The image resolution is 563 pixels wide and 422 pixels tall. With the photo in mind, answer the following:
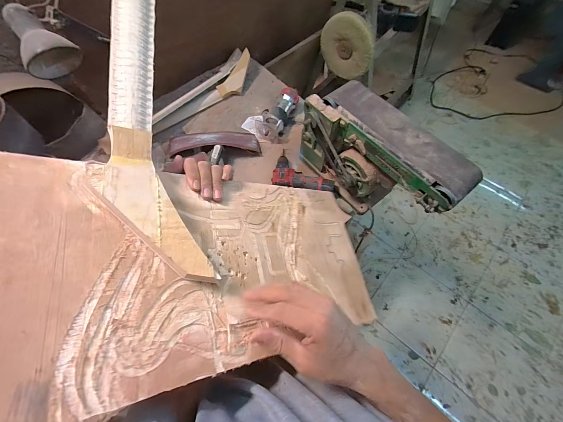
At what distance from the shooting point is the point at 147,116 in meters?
0.350

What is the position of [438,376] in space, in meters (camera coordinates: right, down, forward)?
(0.740, 0.780, 1.192)

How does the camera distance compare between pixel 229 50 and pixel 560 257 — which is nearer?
pixel 229 50

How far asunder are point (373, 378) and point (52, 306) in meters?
0.323

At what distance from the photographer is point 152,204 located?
30.3cm

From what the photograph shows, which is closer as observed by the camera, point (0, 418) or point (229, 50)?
point (0, 418)

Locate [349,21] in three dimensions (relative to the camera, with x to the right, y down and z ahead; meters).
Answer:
(0.278, -0.775, 1.038)

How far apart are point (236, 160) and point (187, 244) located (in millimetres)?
624

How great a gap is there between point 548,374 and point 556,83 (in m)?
1.938

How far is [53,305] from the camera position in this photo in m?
0.235

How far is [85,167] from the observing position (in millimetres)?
305

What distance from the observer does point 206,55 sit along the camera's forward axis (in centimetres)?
105.0

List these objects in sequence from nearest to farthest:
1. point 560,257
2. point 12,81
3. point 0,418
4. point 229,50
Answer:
point 0,418
point 12,81
point 229,50
point 560,257

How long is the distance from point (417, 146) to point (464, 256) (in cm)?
117.7

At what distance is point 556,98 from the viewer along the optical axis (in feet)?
5.978

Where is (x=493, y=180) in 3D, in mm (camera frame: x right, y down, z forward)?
(1442, -208, 1721)

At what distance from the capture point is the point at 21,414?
0.198 m

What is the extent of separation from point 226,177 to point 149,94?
0.154 meters

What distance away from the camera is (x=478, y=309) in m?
1.304

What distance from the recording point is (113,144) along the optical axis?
0.311 m

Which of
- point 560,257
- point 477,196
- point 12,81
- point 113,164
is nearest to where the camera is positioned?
point 113,164

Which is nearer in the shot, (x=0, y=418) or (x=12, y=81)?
(x=0, y=418)

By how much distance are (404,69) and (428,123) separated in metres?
0.418
